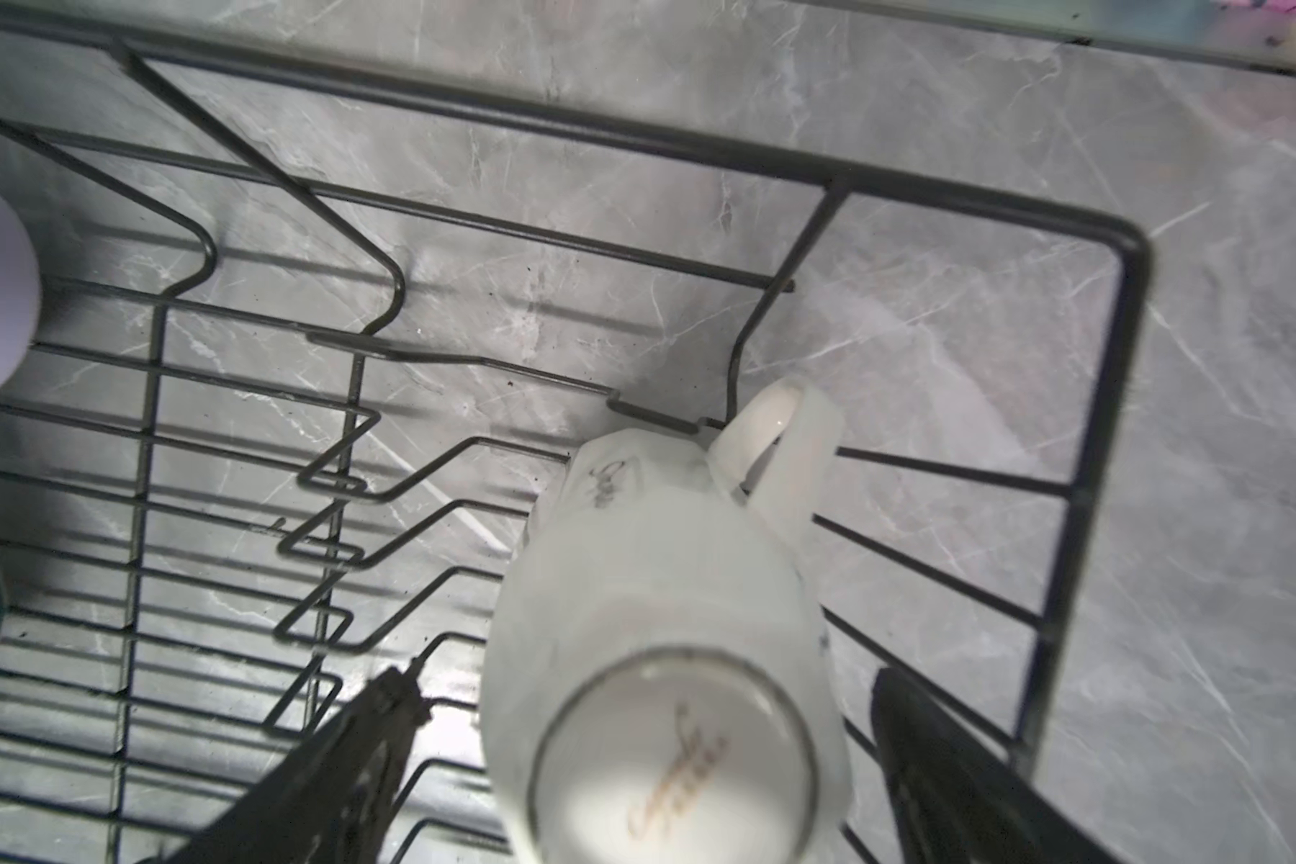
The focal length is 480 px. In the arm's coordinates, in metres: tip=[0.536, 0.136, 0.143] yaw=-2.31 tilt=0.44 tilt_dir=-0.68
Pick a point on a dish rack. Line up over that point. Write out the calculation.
Dish rack: pixel (314, 541)
Going straight down, the gripper lands at: (631, 692)
Error right in the image ≈ -0.140 m
Error up in the image ≈ -0.003 m
Image right, in the arm's axes = (cos(yaw), sin(yaw)) = (cos(-2.31), sin(-2.31)) = (-0.674, -0.739)
Image up, in the arm's axes = (-sin(yaw), cos(yaw)) = (0.739, -0.674)
Move = error right × image right + error up × image up = -0.140 × (-0.674, -0.739) + (-0.003) × (0.739, -0.674) = (0.092, 0.105) m
Goal = tip + move = (0.536, 0.136) + (0.092, 0.105) = (0.628, 0.241) m
Distance to move = √(0.092² + 0.105²) = 0.140 m
Lined up before the move (within 0.02 m)? 0.140 ≥ 0.02, so no
